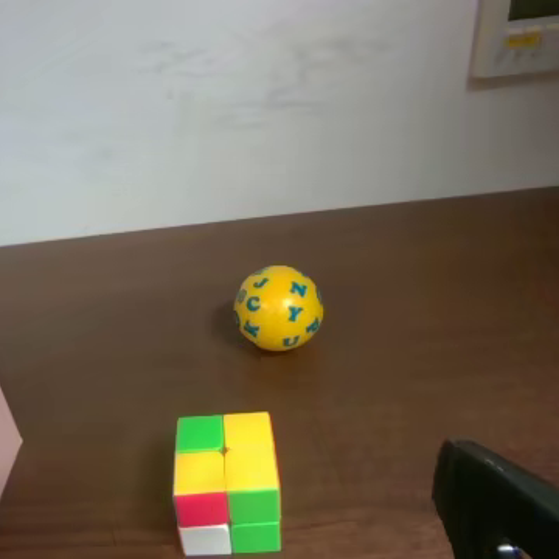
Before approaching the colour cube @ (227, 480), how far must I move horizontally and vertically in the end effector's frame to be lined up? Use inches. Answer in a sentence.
It's 0.4 inches right and 4.4 inches down in the gripper's frame.

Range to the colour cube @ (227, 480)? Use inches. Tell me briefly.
The depth of the colour cube @ (227, 480) is 9.2 inches.

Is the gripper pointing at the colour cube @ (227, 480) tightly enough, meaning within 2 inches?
nope

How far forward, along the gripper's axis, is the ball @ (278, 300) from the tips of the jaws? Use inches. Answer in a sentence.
The along-axis distance from the fingertips to the ball @ (278, 300) works out to 9.7 inches.

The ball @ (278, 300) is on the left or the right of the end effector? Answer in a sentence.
Relative to the end effector, the ball @ (278, 300) falls on the right.

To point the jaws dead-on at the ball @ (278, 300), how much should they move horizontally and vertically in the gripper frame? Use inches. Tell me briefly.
Move 1.9 inches right and 3.6 inches down.

